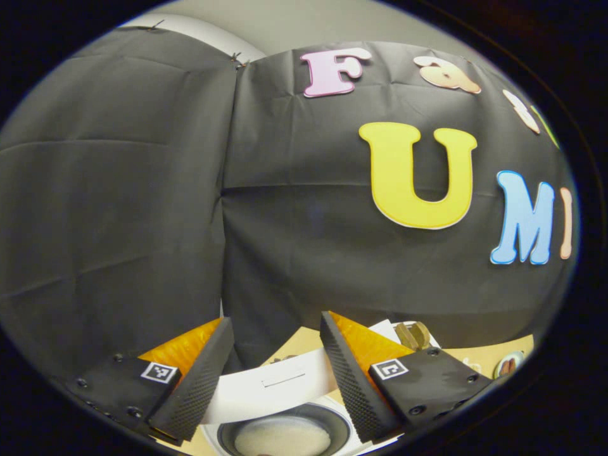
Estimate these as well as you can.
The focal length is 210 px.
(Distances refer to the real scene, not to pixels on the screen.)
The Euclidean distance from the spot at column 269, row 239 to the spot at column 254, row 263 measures 12 centimeters.
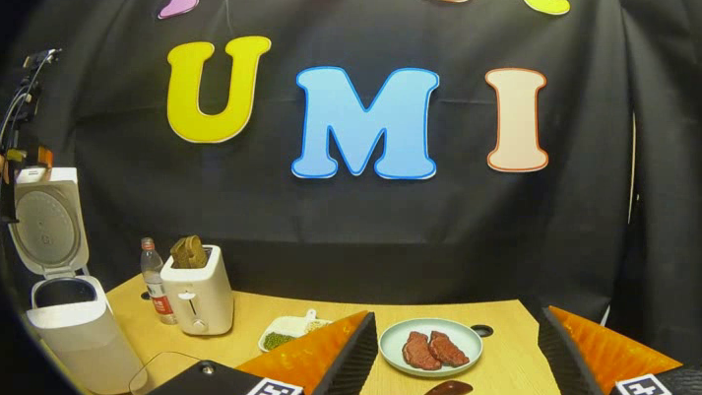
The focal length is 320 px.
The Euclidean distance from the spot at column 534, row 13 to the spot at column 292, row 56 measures 70 centimeters.
